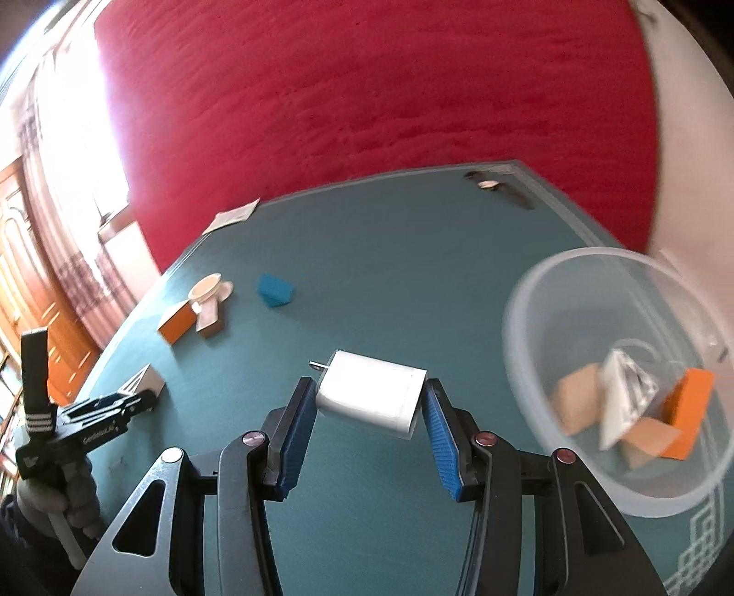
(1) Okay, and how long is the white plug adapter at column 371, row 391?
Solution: 42 mm
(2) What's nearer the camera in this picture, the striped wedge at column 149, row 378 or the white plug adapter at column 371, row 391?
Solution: the white plug adapter
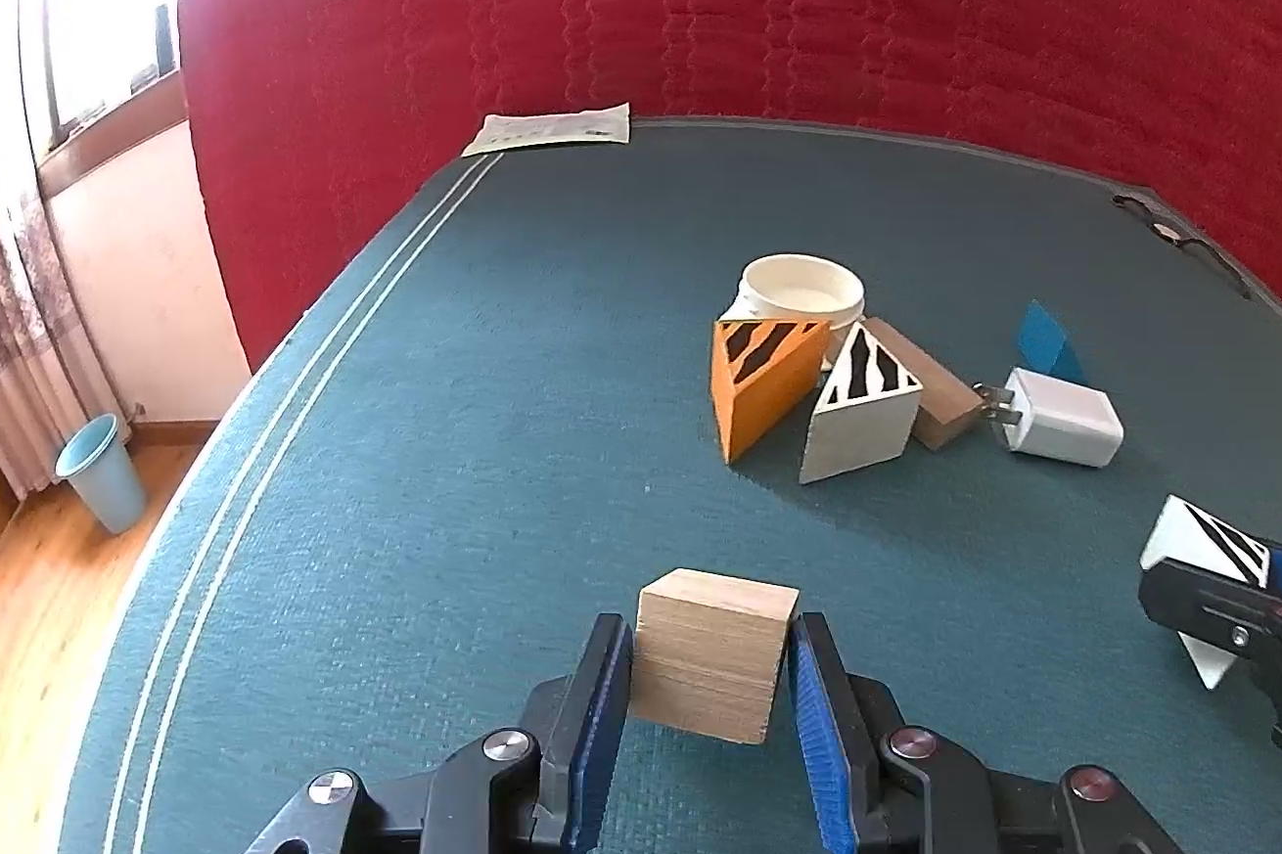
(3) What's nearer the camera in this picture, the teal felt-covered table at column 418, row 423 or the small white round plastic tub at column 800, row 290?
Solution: the teal felt-covered table
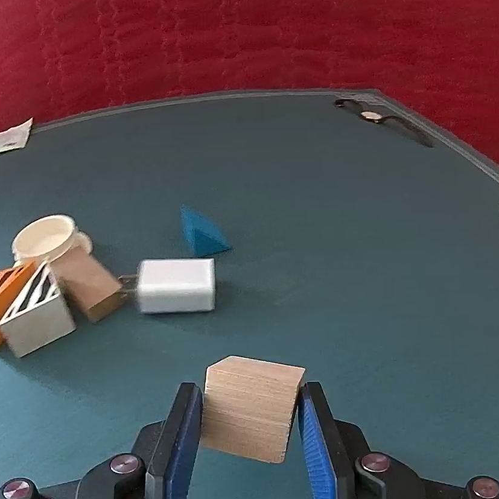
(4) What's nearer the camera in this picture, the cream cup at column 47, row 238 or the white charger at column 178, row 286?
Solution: the white charger
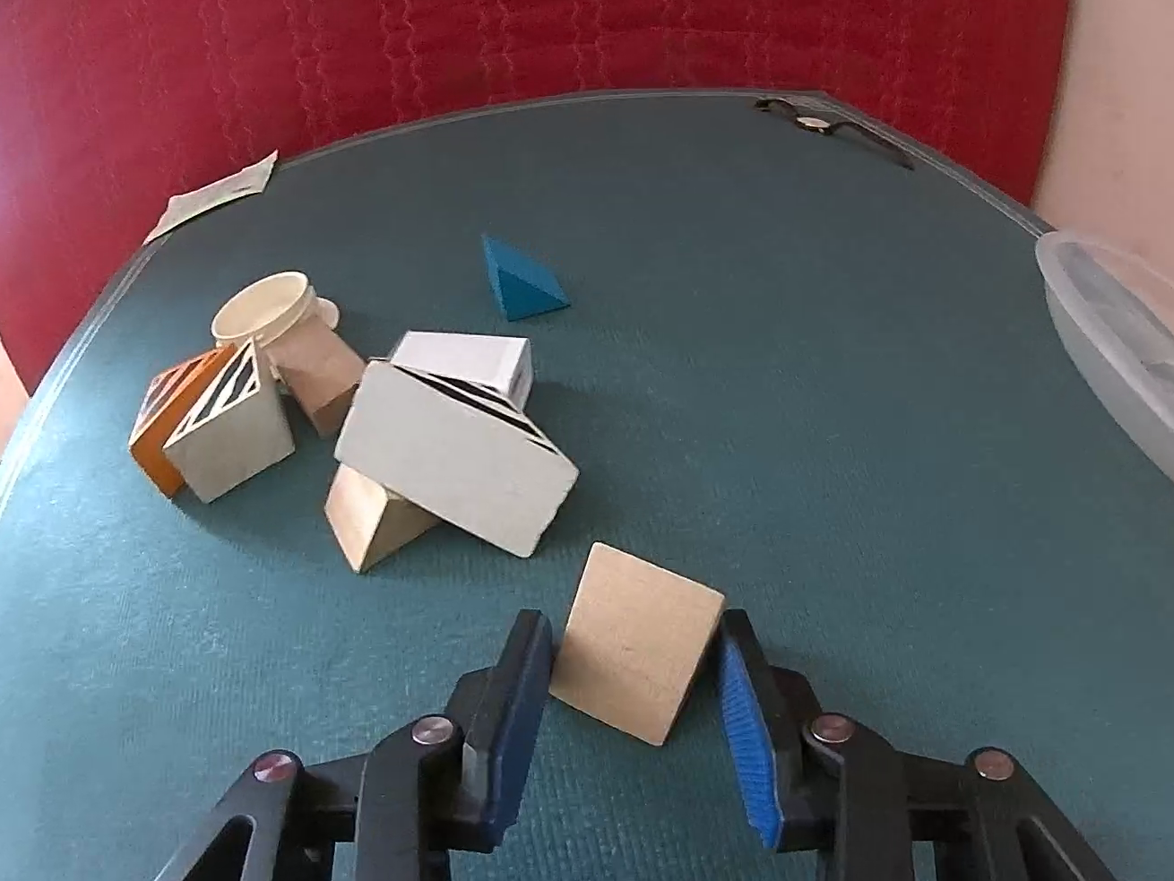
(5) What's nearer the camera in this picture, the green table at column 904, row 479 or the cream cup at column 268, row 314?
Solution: the green table
